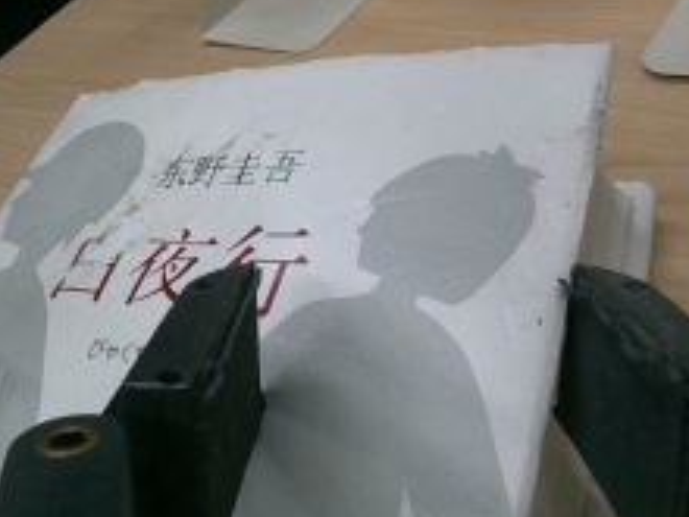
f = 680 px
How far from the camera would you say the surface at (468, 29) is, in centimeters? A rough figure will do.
25 centimeters.
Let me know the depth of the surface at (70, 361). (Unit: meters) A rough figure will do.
0.12 meters.
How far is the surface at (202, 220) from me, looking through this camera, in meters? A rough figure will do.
0.14 meters.
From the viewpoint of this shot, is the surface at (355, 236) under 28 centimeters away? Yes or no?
Yes.
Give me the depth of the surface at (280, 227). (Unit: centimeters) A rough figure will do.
13 centimeters.
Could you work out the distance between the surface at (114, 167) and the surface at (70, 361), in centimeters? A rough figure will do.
6 centimeters.
